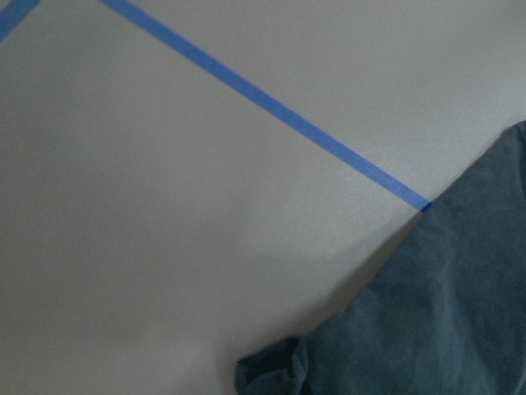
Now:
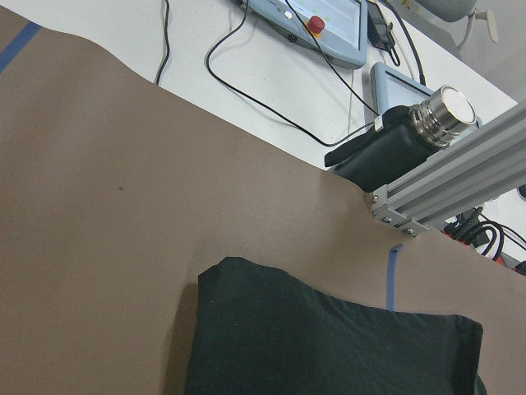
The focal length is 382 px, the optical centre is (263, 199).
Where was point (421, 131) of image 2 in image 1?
out of view
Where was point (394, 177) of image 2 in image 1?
out of view
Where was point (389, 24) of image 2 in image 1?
out of view
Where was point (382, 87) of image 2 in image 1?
out of view
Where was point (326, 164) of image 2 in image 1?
out of view
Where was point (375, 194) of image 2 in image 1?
out of view
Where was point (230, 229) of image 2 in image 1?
out of view
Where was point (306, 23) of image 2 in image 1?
out of view
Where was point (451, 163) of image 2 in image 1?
out of view
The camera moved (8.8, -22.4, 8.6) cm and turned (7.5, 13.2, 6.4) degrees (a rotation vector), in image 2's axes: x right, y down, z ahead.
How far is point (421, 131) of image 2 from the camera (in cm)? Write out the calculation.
Match in image 1: out of view, so can't triangulate
Depth ≈ 38.6 cm
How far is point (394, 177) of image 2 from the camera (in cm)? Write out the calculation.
Match in image 1: out of view, so can't triangulate
Depth ≈ 42.6 cm
